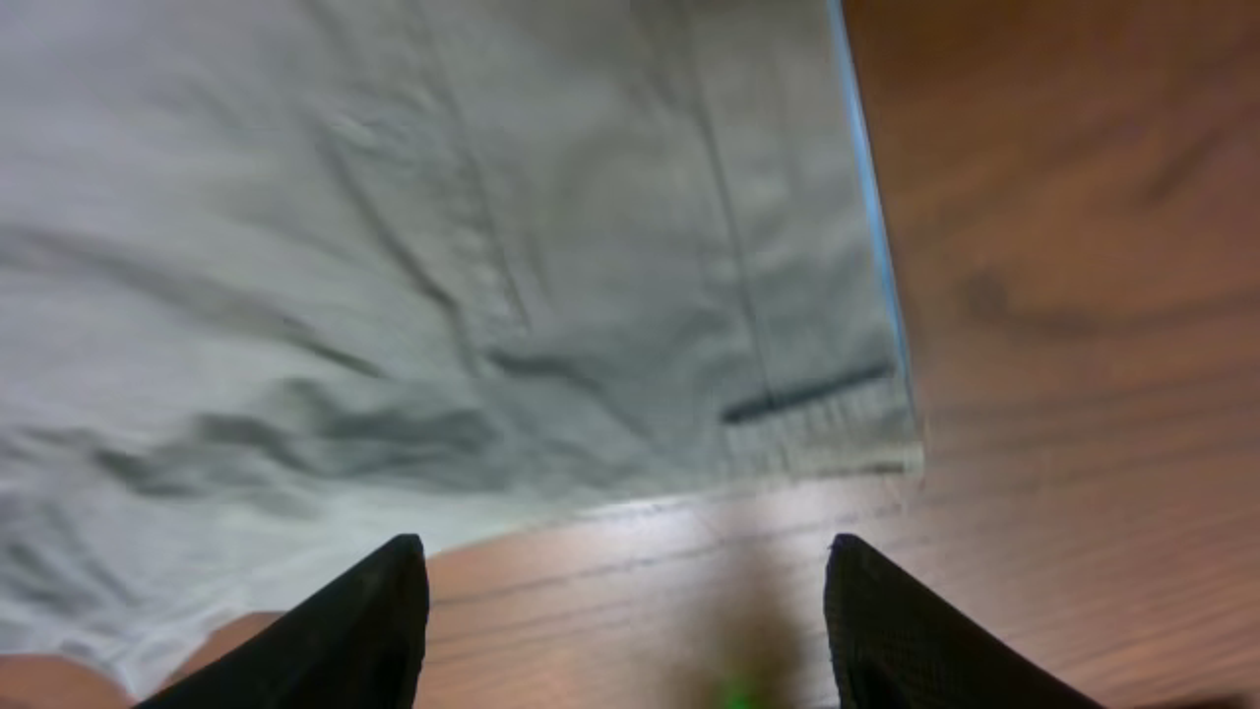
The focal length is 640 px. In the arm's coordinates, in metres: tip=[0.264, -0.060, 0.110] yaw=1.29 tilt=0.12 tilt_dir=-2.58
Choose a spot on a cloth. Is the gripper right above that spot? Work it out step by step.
Cloth: at (443, 286)
Spot straight below the gripper: (657, 334)
Error right in the image ~ -0.070 m
Error up in the image ~ 0.014 m
Image right, in the arm's axes = (cos(yaw), sin(yaw)) = (cos(1.29), sin(1.29)) = (0.277, 0.961)
Image up, in the arm's axes = (-sin(yaw), cos(yaw)) = (-0.961, 0.277)
Move = error right * image right + error up * image up = -0.070 * (0.277, 0.961) + 0.014 * (-0.961, 0.277) = (-0.033, -0.063) m
Target = tip + move = (0.264, -0.060) + (-0.033, -0.063) = (0.231, -0.123) m
Length of the move = sqrt((-0.033)**2 + (-0.063)**2) = 0.071 m
Lined up (within 0.02 m)? 0.071 >= 0.02, so no
